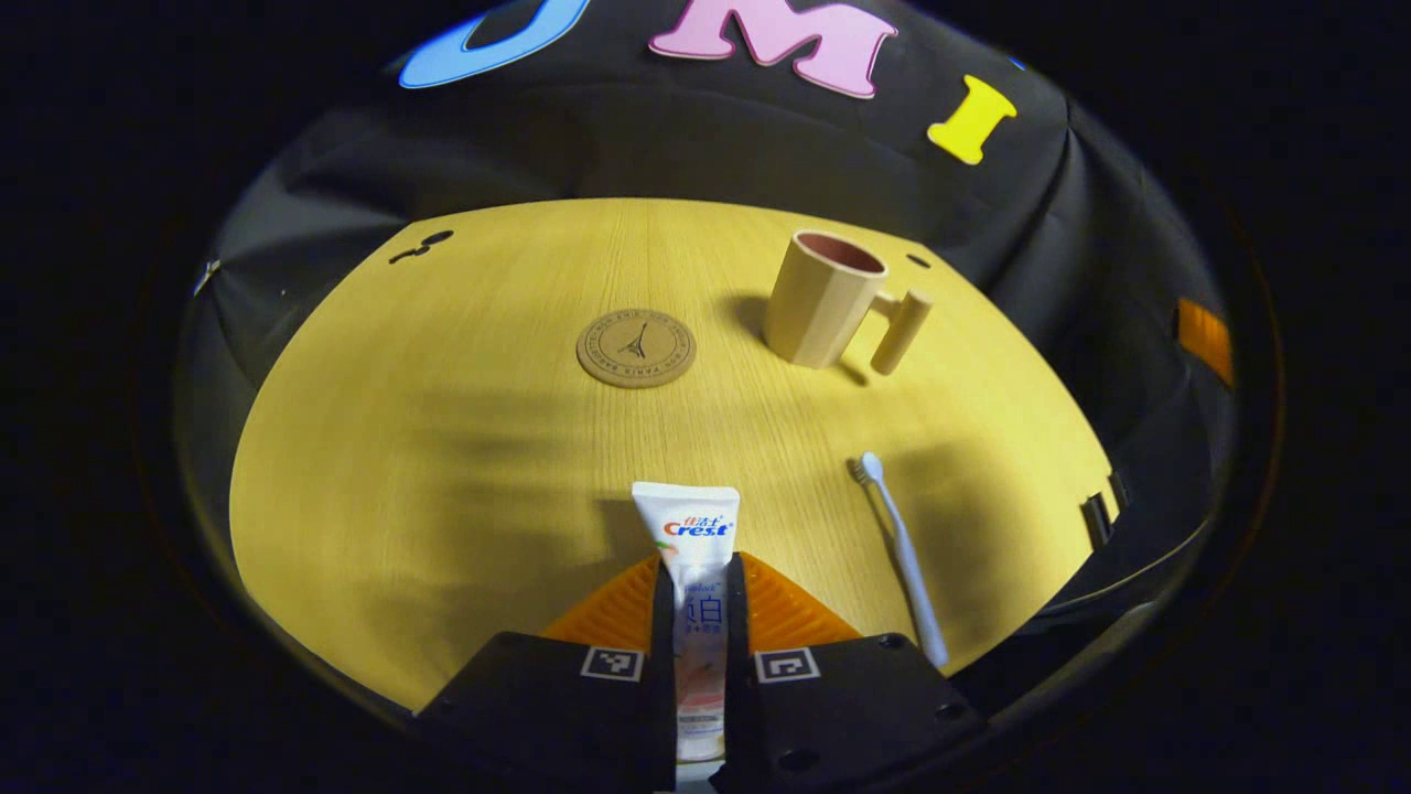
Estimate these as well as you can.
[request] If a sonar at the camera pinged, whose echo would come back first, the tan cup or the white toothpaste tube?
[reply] the white toothpaste tube
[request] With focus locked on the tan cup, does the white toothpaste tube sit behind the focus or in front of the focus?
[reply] in front of the focus
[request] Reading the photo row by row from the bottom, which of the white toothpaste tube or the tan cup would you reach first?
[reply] the white toothpaste tube
